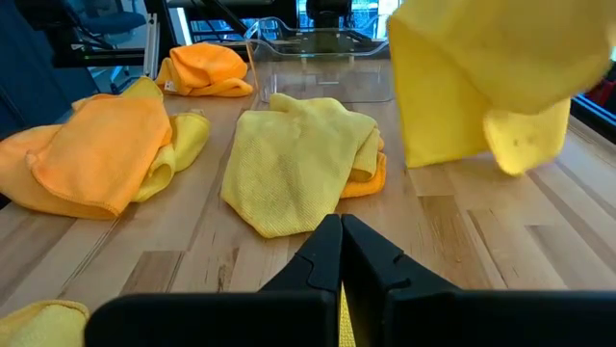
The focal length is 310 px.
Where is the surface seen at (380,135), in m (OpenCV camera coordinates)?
(0.093, -0.055, 0.441)

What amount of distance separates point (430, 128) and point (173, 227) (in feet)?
0.957

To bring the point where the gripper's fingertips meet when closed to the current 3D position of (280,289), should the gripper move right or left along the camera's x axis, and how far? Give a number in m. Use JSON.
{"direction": "left", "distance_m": 0.017}

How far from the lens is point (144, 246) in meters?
0.291

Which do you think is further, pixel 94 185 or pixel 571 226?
pixel 94 185

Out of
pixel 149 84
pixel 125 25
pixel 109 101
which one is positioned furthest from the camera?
pixel 125 25

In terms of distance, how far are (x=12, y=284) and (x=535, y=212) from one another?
481mm

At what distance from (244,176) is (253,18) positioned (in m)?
1.000

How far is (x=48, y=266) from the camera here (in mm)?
275

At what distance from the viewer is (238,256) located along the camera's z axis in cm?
27.8

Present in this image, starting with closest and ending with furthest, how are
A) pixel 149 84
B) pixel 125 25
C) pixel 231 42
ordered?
pixel 149 84, pixel 231 42, pixel 125 25

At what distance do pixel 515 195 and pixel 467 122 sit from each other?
0.303 feet

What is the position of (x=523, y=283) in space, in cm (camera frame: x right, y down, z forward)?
(16.6, 8.7, 24.8)

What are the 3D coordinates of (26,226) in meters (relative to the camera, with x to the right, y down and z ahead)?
(-0.295, 0.053, 0.316)

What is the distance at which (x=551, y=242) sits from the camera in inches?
11.03

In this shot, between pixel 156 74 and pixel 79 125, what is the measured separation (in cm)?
36.5

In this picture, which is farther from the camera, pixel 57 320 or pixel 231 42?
pixel 231 42

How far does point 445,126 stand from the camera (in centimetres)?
34.9

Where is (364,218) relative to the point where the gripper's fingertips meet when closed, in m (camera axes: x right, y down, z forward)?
(0.039, 0.025, 0.203)

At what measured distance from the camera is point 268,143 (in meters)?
0.333

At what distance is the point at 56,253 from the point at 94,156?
0.105m

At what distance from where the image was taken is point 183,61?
0.547 metres

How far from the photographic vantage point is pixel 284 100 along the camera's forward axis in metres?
0.426

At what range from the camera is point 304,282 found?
61 mm

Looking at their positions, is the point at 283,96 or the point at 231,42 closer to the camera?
the point at 283,96

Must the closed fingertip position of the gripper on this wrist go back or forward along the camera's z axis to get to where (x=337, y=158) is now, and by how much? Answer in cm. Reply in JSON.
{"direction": "forward", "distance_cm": 20.9}

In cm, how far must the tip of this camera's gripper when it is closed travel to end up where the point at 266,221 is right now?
19.2
